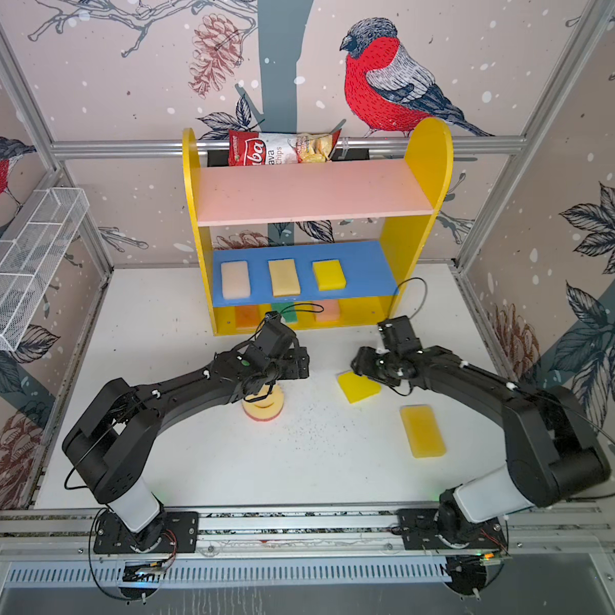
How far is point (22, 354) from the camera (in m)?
0.866
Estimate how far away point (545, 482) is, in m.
0.438
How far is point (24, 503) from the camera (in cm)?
83.4
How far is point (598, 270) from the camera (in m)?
0.741
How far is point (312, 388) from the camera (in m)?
0.957
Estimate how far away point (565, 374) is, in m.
0.844
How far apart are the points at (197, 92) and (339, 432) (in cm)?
86.8
